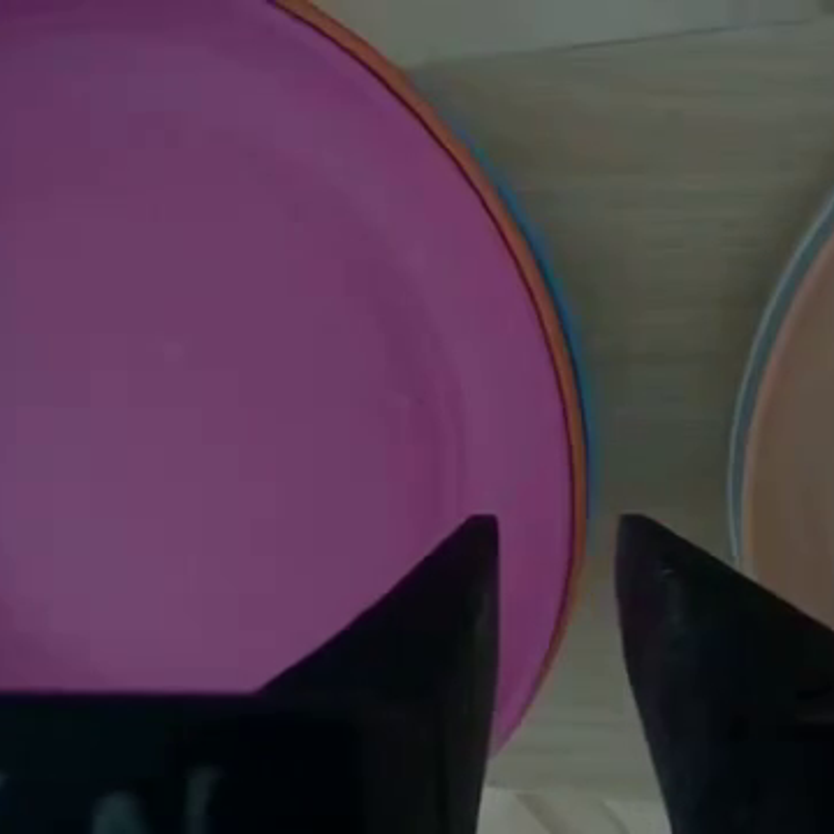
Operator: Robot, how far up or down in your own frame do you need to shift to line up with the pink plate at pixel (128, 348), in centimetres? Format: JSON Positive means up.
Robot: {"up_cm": 1.5}
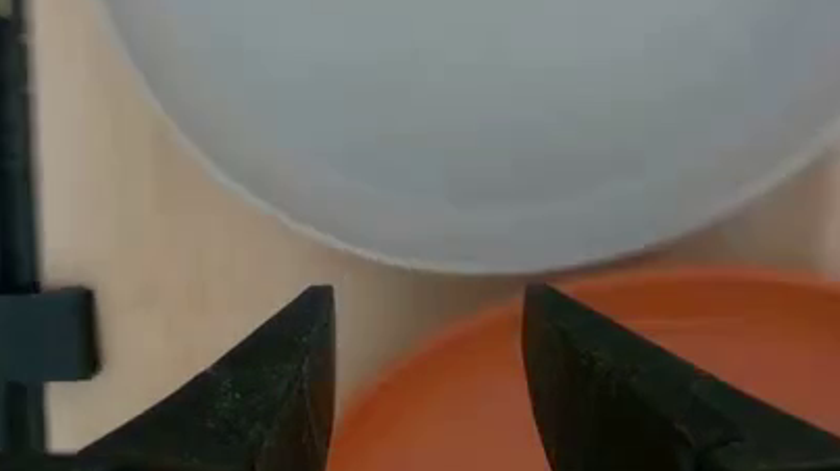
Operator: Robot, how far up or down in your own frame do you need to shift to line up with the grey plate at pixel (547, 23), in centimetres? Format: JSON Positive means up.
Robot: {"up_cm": 3.7}
